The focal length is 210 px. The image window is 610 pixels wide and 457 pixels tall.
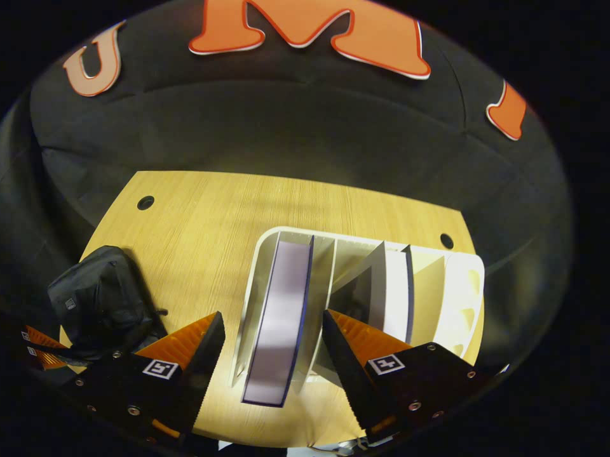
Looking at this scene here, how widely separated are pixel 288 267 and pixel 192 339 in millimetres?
91

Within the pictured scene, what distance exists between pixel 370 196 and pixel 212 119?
42.6cm

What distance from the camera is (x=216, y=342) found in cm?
10.6

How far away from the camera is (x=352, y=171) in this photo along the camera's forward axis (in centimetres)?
44.8

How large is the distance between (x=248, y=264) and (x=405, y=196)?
1.472 feet

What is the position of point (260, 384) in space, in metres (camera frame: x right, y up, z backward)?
(-0.023, -0.122, -0.098)

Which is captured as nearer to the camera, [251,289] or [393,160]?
[251,289]

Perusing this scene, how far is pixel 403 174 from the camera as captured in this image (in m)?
0.421

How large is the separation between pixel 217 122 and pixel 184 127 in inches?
3.37

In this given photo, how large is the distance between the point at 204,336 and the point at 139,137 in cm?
54.0

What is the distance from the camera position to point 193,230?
1.294ft

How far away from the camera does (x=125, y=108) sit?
235mm

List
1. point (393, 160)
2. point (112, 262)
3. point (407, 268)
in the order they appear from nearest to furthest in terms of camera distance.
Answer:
point (407, 268) < point (112, 262) < point (393, 160)

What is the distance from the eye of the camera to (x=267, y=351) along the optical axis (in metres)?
0.113

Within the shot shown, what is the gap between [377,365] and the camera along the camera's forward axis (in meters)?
0.066

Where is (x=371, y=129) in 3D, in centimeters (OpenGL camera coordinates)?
(12.9, 20.2, -31.7)

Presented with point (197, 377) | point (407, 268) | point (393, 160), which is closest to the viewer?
point (197, 377)

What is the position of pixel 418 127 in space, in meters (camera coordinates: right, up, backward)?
(0.217, 0.205, -0.285)

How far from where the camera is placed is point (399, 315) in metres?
0.133

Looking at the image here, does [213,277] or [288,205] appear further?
[288,205]

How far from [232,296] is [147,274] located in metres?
0.197

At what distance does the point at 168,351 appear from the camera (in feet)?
0.228

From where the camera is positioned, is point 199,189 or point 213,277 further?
point 199,189
